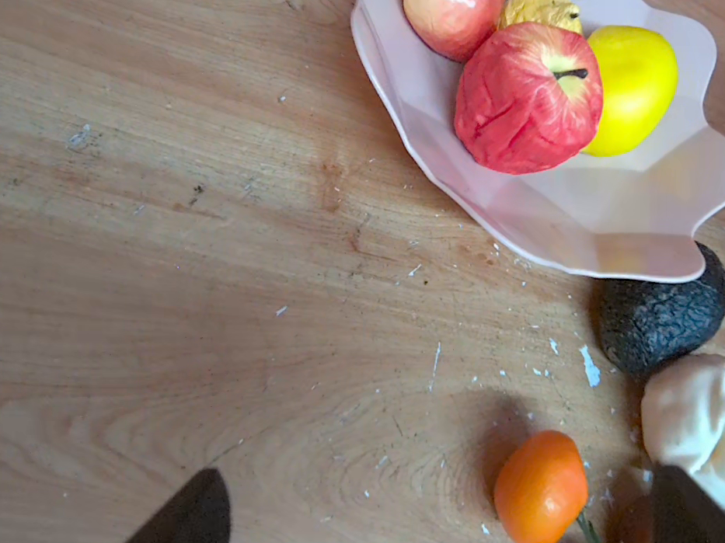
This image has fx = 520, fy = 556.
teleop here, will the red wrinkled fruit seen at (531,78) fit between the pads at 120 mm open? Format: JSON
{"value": true}
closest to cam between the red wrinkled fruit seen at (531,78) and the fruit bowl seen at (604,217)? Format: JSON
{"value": "red wrinkled fruit"}
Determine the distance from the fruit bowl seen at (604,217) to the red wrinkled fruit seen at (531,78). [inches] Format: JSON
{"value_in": 3.7}
